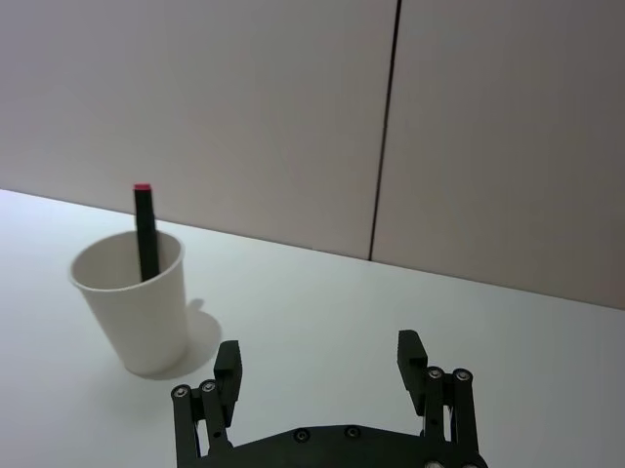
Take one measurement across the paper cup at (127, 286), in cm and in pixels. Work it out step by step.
Physical size ≈ 12.9 cm
Edge pixels: (125, 232), (132, 371)
Apparent size = √((132 - 125)² + (371 - 232)²) = 139 px
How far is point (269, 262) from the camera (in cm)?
49.9
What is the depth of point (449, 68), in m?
0.355
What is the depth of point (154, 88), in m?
0.476
